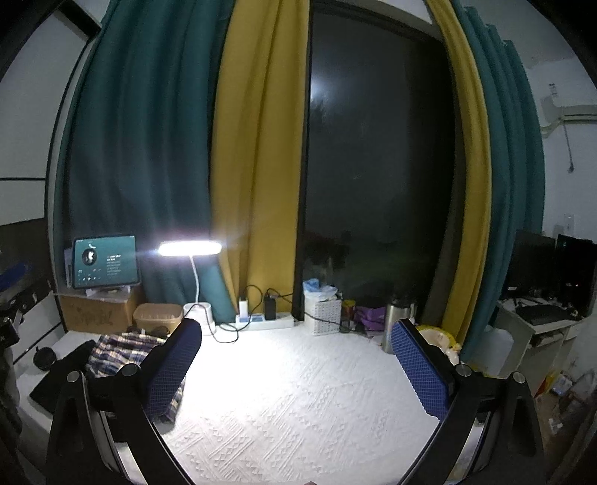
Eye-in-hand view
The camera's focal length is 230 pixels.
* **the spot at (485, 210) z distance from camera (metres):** 0.578
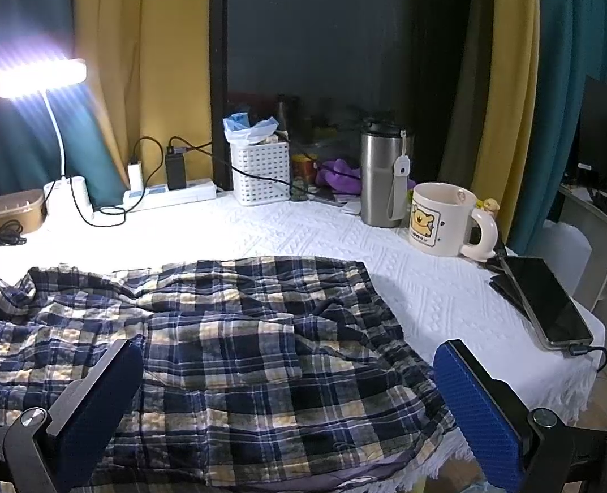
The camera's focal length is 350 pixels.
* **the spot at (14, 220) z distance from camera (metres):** 0.480
